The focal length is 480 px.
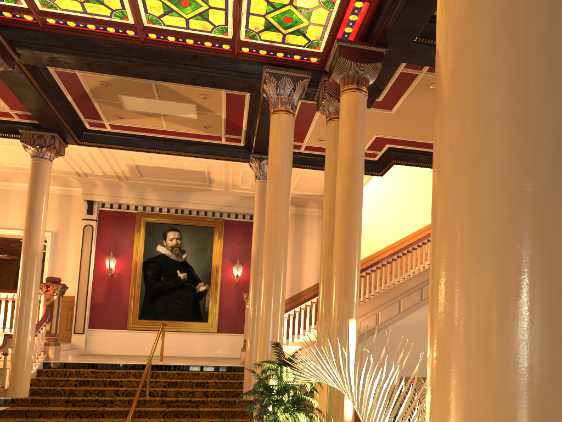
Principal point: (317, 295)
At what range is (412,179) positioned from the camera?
1610cm

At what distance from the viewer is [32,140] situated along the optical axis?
890 centimetres

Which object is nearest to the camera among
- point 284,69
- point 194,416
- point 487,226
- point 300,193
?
point 487,226

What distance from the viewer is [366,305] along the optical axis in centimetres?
1144

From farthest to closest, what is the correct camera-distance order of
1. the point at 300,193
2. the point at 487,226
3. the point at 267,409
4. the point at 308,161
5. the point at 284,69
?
1. the point at 300,193
2. the point at 308,161
3. the point at 284,69
4. the point at 267,409
5. the point at 487,226

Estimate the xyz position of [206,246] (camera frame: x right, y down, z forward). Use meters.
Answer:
(-3.40, -1.49, 14.33)

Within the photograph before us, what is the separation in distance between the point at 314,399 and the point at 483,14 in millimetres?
5951

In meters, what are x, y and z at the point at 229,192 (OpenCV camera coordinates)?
(-2.64, -3.01, 13.87)

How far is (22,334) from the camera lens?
874 cm

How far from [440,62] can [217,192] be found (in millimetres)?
13401

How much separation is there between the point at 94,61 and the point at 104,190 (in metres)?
7.54

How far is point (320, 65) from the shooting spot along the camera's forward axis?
6.96 meters

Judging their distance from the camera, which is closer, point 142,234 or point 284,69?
point 284,69

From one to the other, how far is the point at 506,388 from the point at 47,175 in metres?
10.2

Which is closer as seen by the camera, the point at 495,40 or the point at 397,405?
the point at 495,40

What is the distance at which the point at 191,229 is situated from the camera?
14287mm

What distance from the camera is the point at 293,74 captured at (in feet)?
21.8

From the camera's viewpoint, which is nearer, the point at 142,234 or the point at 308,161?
the point at 308,161

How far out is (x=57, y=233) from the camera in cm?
1379

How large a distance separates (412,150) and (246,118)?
3.53 m

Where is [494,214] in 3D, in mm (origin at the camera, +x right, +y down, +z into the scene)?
(365, -170, 994)

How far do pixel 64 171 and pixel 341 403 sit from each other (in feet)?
35.4

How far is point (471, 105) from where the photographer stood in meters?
1.05
